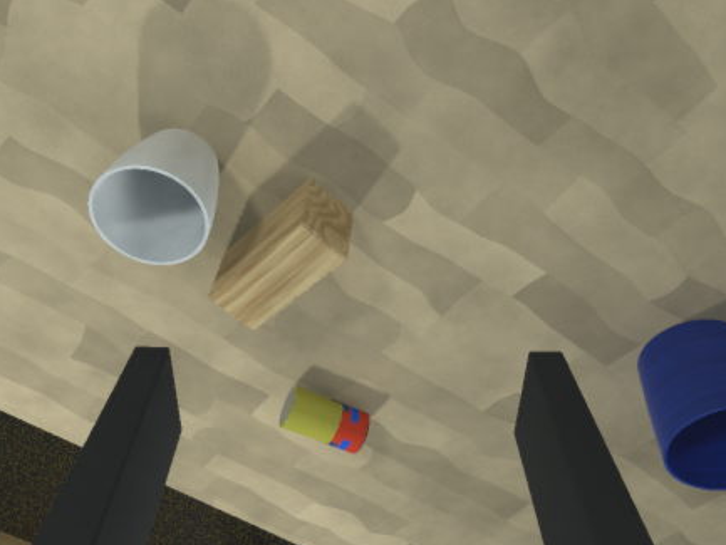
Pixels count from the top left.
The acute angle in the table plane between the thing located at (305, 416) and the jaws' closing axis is 25 degrees.
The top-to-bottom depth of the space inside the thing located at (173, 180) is 1.8 inches.
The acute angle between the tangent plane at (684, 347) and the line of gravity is 4 degrees.
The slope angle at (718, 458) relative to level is 88 degrees.
